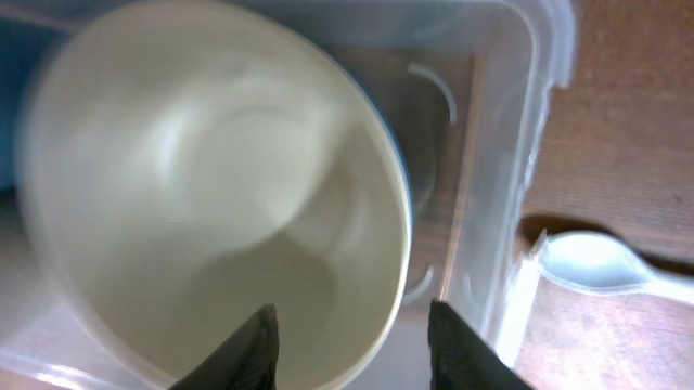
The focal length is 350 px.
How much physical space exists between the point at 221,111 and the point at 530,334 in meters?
0.223

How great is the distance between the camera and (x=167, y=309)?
185mm

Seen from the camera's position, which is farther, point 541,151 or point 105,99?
point 541,151

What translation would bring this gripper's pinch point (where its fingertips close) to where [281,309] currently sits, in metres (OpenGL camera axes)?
(-0.034, -0.028, -0.096)

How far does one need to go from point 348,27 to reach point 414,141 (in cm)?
7.3

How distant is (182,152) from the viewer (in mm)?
194

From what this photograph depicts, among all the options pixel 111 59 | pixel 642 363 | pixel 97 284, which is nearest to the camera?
pixel 111 59

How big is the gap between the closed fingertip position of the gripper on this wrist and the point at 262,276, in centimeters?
12.0

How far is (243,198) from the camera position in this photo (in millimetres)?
208

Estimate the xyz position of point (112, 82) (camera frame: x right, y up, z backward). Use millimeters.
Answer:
(-102, 49, -153)

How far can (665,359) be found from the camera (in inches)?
7.76

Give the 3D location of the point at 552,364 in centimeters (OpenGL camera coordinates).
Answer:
(12.8, -10.5, -21.4)

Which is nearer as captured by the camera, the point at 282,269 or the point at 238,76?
the point at 238,76

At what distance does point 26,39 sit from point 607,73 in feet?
0.895

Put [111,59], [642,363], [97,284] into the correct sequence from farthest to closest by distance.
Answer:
1. [642,363]
2. [97,284]
3. [111,59]

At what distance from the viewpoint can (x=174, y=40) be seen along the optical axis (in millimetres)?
147

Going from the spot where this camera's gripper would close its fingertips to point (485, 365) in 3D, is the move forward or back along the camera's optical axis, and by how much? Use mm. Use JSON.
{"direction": "back", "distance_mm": 32}

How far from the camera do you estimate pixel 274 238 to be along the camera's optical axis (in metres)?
0.210

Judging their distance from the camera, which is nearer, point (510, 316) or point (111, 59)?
point (111, 59)

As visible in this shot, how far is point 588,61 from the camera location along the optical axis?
0.560 ft

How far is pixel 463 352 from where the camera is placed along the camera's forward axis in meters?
0.067

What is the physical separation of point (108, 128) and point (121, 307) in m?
0.088

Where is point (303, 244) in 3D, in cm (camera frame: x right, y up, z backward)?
(-2.4, -3.0, -20.7)

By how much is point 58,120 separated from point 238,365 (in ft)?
0.487

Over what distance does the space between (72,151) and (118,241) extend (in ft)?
0.161

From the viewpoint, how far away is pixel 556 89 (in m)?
0.177

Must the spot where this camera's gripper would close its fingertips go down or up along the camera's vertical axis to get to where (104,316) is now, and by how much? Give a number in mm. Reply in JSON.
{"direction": "down", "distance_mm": 24}
